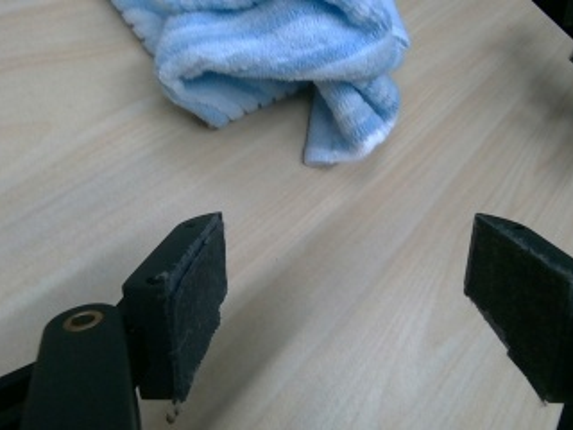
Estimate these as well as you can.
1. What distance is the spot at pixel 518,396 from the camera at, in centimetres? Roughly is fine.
17 cm
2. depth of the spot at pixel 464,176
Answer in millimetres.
217 mm
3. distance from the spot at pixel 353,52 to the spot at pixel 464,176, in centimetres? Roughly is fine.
12 cm
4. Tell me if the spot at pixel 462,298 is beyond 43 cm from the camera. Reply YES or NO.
NO
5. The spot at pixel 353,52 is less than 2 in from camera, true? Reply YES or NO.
NO
